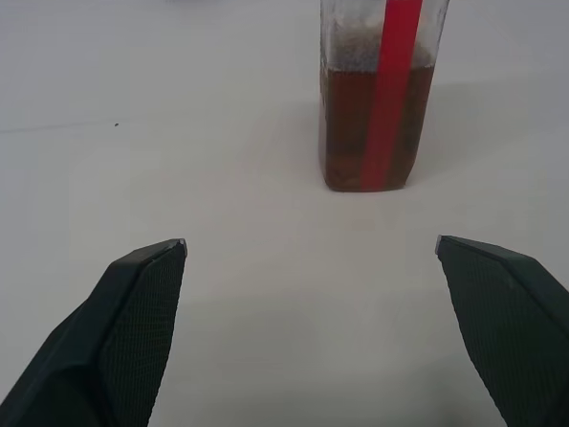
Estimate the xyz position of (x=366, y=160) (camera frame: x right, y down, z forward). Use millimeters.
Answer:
(38, -25, 175)

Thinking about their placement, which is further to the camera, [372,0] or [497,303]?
[372,0]

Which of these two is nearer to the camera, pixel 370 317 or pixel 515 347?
pixel 515 347

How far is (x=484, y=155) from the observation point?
0.652 feet

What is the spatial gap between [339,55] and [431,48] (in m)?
0.036

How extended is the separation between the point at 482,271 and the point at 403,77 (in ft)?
0.320

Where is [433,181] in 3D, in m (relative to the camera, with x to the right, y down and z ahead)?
(0.075, -0.016, 0.189)

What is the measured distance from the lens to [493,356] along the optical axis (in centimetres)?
7.7

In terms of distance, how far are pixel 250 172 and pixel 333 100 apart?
63 mm

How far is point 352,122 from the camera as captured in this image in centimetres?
16.3

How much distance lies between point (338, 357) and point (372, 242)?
0.059 m

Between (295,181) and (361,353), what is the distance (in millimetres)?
100

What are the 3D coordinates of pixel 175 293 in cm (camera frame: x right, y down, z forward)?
(-2.7, 2.0, 9.2)

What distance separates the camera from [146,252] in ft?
0.284

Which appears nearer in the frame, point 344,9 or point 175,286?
point 175,286

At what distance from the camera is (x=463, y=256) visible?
0.294 feet

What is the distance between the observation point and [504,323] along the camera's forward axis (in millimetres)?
73

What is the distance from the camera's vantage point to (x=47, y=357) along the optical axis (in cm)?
5.9

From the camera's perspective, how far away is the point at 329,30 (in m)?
0.148

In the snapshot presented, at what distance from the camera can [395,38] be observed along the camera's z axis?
0.143 metres
